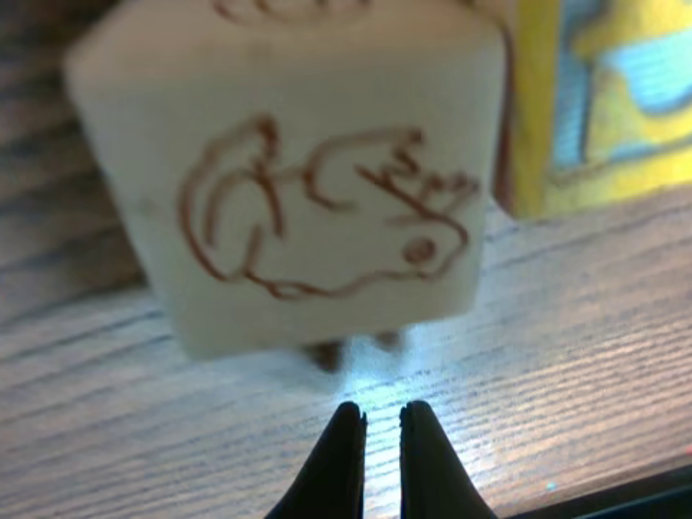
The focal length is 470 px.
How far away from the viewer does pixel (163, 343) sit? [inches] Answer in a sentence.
The depth of pixel (163, 343) is 3.4 in.
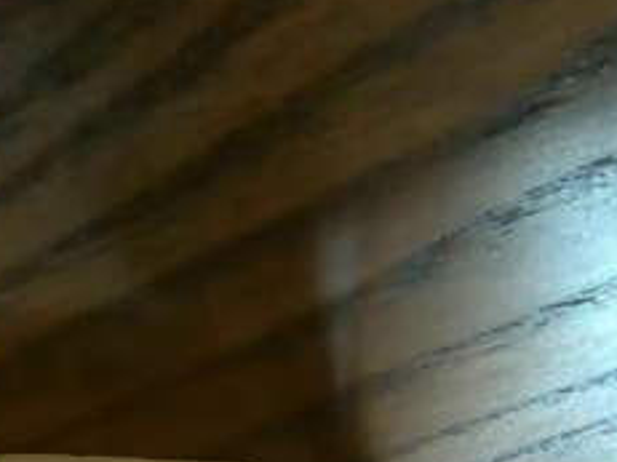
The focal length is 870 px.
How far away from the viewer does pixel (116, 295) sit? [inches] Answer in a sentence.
The depth of pixel (116, 295) is 2.9 in.
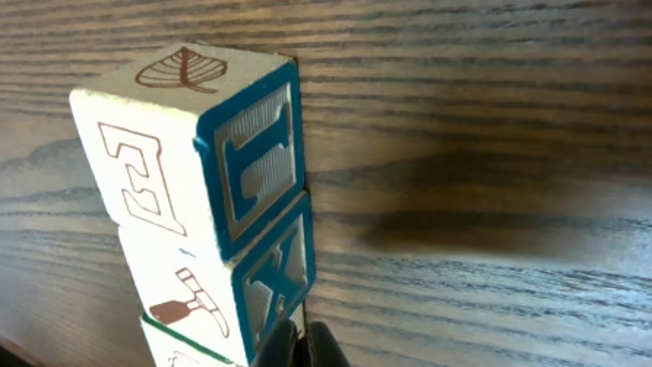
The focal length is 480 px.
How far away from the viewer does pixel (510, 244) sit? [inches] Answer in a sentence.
The depth of pixel (510, 244) is 3.6 in.
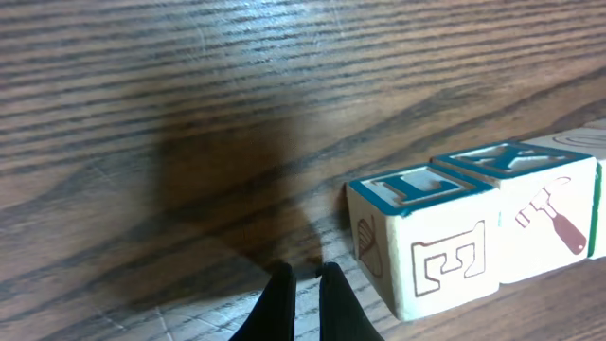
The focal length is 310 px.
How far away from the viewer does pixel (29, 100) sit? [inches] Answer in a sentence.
The depth of pixel (29, 100) is 2.9 in.
